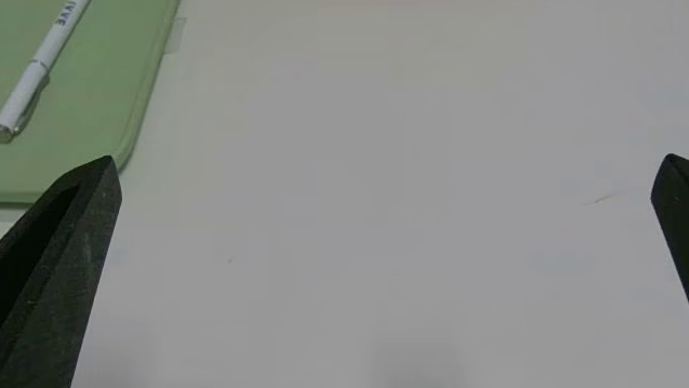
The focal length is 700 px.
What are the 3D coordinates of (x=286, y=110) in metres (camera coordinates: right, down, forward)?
(-0.027, -0.038, 0.324)

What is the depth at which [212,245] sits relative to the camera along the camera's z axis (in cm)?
27.1

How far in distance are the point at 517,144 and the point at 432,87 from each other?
52 millimetres

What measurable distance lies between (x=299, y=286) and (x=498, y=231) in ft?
0.27

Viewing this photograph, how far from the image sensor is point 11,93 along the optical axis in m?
0.32

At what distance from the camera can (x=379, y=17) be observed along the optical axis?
376mm

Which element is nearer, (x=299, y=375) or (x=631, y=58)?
(x=299, y=375)

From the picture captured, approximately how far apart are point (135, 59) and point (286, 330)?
0.565 ft

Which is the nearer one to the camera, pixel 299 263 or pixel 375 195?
pixel 299 263

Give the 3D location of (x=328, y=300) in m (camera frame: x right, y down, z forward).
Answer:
(-0.006, 0.039, 0.255)

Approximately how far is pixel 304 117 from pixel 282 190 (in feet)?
0.15

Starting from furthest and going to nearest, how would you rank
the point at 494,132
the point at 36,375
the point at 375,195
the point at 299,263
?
the point at 494,132, the point at 375,195, the point at 299,263, the point at 36,375

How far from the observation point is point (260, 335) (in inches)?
9.64

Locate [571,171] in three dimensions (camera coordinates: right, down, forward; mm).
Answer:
(97, -10, 302)

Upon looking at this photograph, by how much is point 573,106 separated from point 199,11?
0.20 metres

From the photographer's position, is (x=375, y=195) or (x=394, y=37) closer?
(x=375, y=195)

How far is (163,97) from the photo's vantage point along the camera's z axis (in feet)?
1.08

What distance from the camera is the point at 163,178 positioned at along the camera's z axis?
293 millimetres

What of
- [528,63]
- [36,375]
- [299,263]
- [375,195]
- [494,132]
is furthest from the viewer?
[528,63]

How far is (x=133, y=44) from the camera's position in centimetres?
35.3

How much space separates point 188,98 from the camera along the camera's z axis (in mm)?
328

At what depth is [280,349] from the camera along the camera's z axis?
0.791ft
